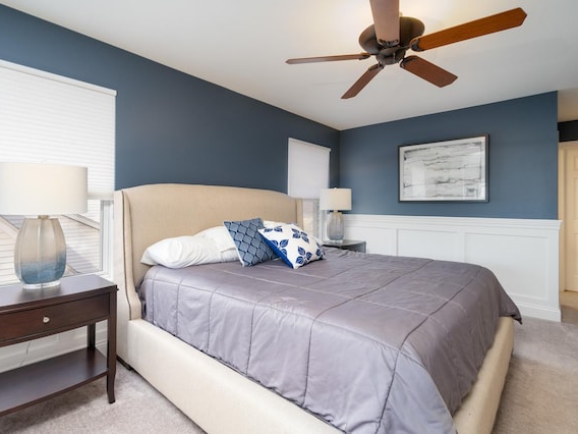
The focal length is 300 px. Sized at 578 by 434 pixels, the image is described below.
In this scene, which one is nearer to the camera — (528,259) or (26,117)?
(26,117)

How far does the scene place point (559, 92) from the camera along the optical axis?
3.37m

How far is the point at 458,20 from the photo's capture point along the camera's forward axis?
6.89ft

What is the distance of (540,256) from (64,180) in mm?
4509

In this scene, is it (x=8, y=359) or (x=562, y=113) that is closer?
(x=8, y=359)

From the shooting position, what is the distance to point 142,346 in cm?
193

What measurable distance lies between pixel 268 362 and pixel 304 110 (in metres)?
3.42

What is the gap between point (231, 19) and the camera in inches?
82.3

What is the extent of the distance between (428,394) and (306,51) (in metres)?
2.48

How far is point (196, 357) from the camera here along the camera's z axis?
1621mm

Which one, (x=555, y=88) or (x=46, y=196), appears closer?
(x=46, y=196)

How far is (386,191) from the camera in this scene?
15.2 ft

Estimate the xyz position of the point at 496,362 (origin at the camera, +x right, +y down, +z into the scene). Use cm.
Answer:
(110, 77, 164)

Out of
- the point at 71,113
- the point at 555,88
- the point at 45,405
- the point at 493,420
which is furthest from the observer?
the point at 555,88

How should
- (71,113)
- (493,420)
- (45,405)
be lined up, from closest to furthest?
(493,420), (45,405), (71,113)

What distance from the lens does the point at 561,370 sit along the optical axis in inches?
90.9

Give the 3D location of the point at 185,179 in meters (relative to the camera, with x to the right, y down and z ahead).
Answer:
(-1.02, -0.36, 2.96)

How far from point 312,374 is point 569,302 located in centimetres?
467

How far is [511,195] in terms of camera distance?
3.67 m

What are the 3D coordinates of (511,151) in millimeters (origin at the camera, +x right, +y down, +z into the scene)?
(2618, -774, 3657)

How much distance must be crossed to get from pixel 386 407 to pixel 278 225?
191cm

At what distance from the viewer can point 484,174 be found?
382 cm

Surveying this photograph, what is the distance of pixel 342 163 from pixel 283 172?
1.47m
